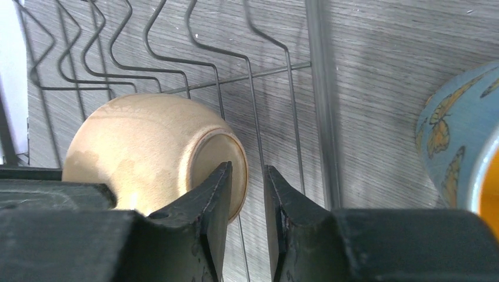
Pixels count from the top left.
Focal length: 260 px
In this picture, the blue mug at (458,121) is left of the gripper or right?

right

